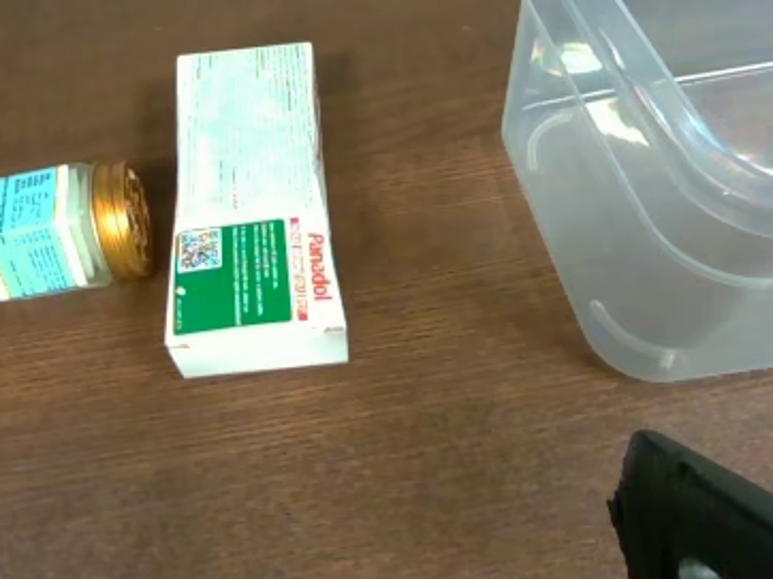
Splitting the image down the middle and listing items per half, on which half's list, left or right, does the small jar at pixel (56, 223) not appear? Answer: right
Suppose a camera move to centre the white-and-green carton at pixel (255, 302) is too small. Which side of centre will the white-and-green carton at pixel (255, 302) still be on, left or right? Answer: left
